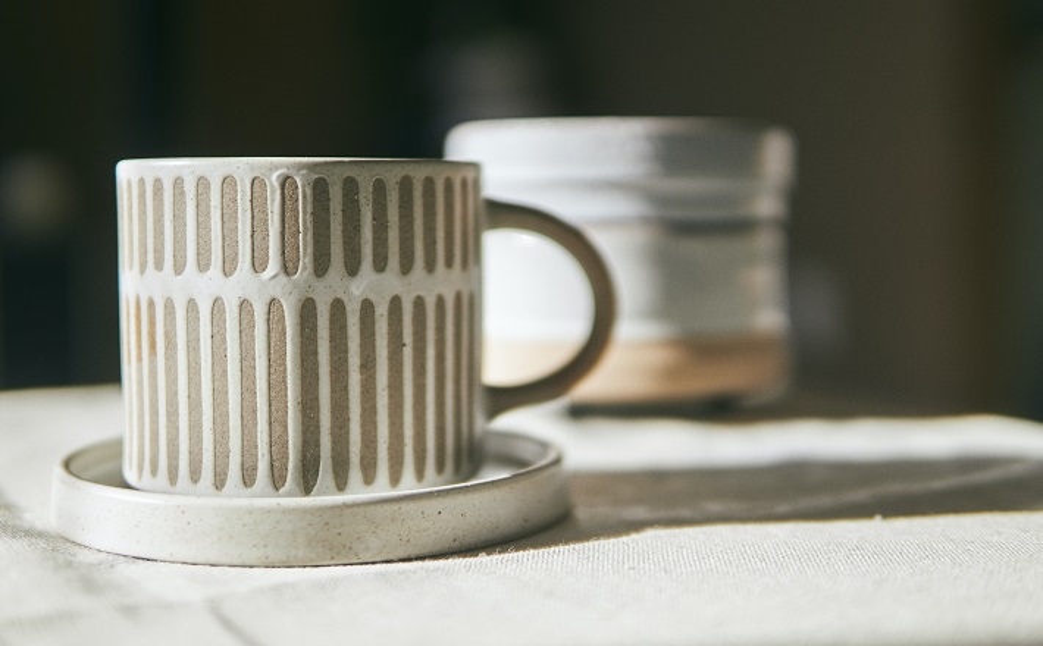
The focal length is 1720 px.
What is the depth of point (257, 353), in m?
0.402
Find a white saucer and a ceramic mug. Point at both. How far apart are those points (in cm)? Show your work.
White saucer: at (312, 520), depth ≈ 39.0 cm
Ceramic mug: at (315, 322), depth ≈ 40.3 cm
Difference across the image ≈ 4.5 cm
Depth difference = 40.3 - 39.0 = 1.3 cm
Straight-line distance = sqrt(difference across the image^2 + depth difference^2) = sqrt(4.5^2 + 1.3^2) = 4.7 cm
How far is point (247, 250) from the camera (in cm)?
40.2
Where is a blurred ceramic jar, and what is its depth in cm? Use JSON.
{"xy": [651, 247], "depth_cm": 57.7}
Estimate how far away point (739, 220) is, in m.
0.587
